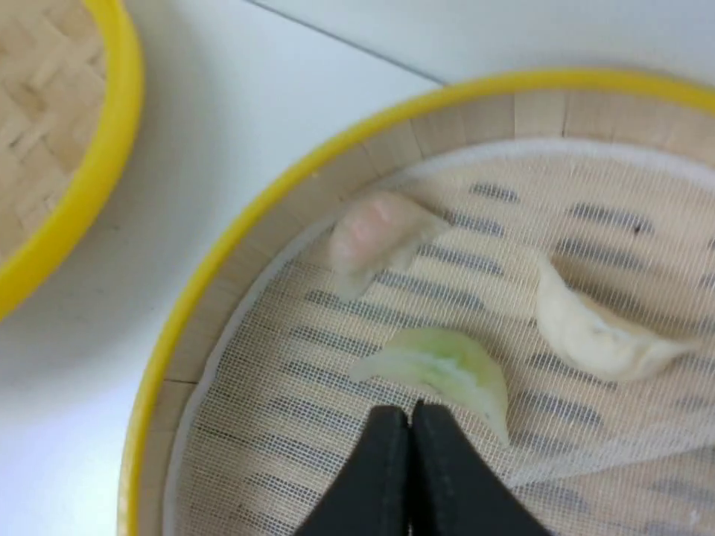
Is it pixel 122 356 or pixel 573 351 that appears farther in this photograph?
pixel 122 356

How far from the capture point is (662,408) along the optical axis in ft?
0.696

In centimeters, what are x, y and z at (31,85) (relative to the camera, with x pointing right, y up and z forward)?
(-14.7, 8.2, 31.5)

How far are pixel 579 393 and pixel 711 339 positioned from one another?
4.5 cm

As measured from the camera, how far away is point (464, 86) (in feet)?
0.753

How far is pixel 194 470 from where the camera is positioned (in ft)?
0.795

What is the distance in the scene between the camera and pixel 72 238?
24.9cm

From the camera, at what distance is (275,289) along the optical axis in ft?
0.813

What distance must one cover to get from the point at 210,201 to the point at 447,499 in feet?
0.799

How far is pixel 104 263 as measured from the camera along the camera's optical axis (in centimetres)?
31.1

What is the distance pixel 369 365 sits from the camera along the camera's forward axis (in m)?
0.241

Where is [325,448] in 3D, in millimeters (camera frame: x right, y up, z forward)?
(-11, -64, 238)

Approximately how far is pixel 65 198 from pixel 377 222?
0.368 ft

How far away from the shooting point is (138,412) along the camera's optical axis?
0.227 meters

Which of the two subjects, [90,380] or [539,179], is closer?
[539,179]

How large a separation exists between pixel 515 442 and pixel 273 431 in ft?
0.279

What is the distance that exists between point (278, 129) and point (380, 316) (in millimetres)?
110

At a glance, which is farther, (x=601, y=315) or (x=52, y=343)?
(x=52, y=343)

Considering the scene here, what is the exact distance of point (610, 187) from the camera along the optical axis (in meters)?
0.225

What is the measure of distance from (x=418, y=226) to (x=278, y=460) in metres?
0.097

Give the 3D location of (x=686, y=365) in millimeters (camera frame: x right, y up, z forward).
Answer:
(105, -31, 211)
